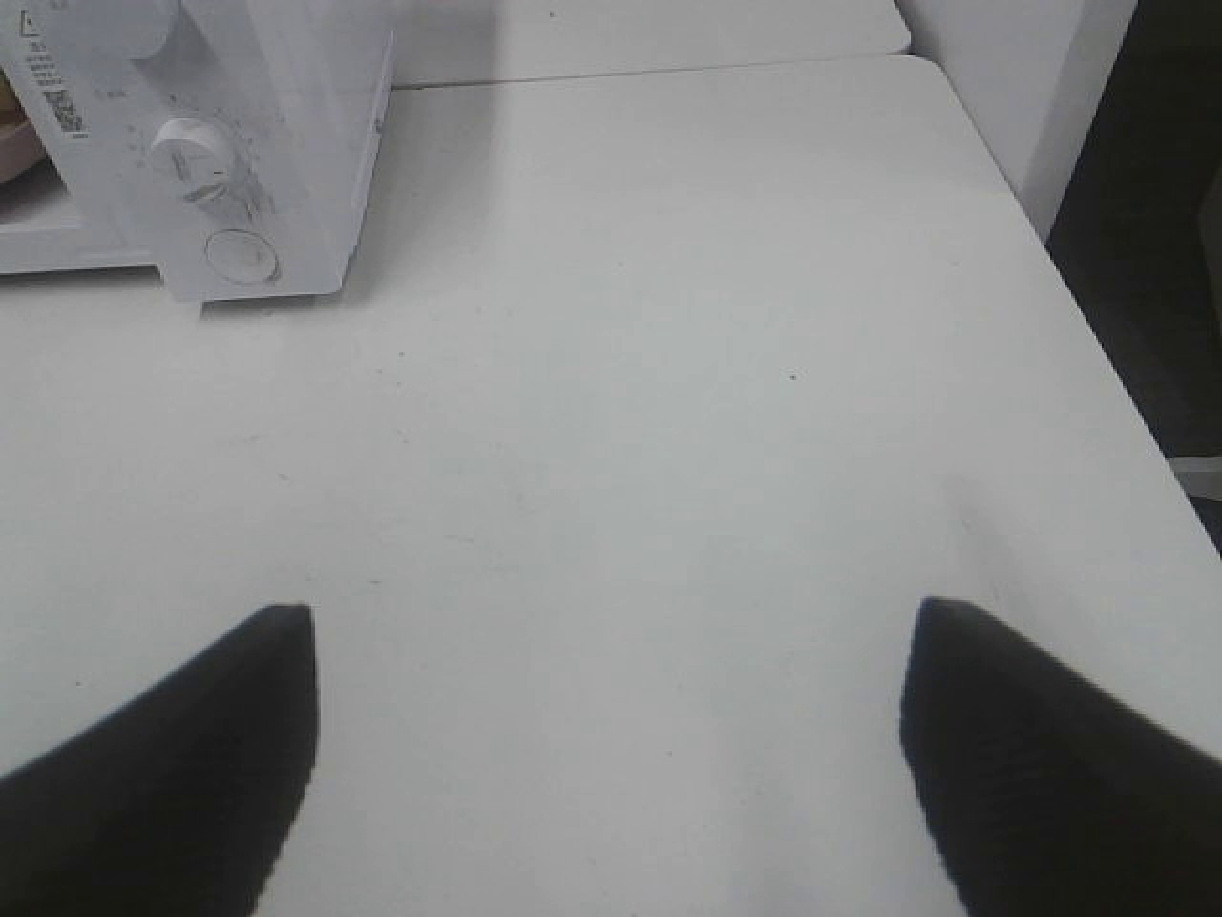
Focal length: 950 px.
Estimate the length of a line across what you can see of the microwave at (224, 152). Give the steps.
Actual size: about 19.4 cm
Edges: (46, 152), (377, 152)
Apparent size = 377 - 46 = 331 px
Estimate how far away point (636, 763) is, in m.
0.36
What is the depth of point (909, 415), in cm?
47.4
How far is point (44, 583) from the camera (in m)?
0.43
